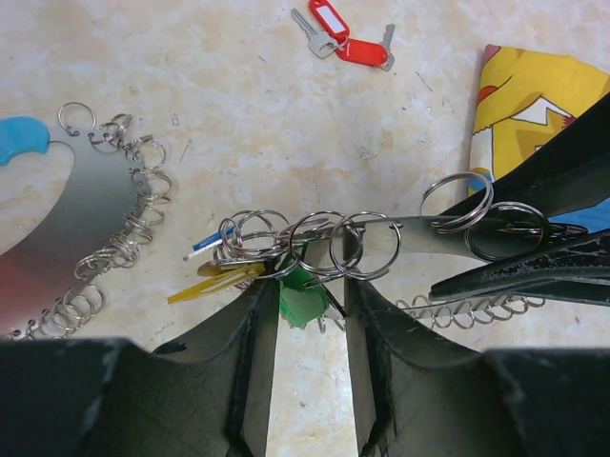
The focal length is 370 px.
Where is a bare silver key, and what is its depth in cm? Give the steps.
Pixel: (322, 45)
Opposite edges: (293, 19), (331, 52)
Size in pixels = sqrt((331 - 293)^2 + (52 - 19)^2) = 50 px
Physical size ≈ 4.5 cm
Distance = focal length * physical size / size in pixels = 370 * 4.5 / 50 = 33.3 cm
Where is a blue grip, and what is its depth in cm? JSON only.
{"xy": [22, 133], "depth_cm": 25.2}
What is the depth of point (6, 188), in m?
0.24
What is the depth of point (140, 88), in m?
0.28
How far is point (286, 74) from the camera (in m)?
0.32
